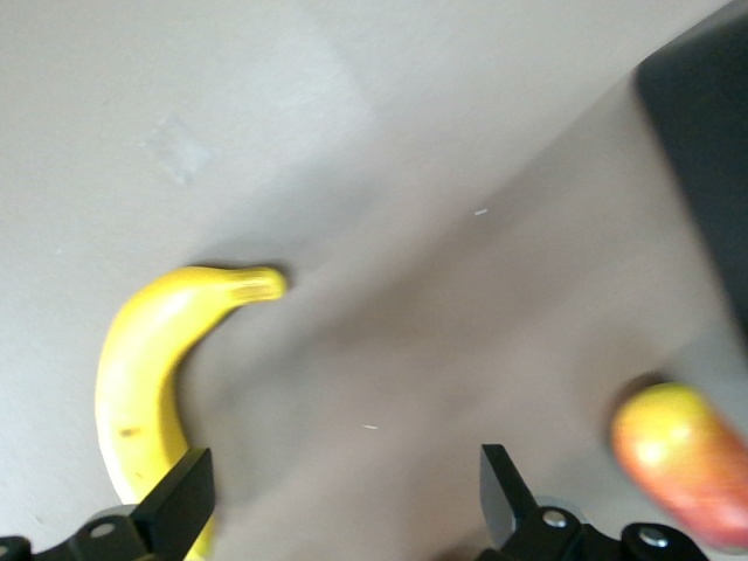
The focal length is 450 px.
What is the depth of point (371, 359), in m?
0.27
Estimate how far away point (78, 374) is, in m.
0.26
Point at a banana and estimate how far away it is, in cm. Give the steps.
Pixel: (182, 304)
Edges: (104, 459), (221, 270)
Apparent span = sqrt((221 - 104)^2 + (459 - 270)^2) = 222 px
Actual span ≈ 11.9 cm
Depth = focal length * actual span / apparent span = 450 * 11.9 / 222 = 24.1 cm
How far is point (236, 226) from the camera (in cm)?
24.0
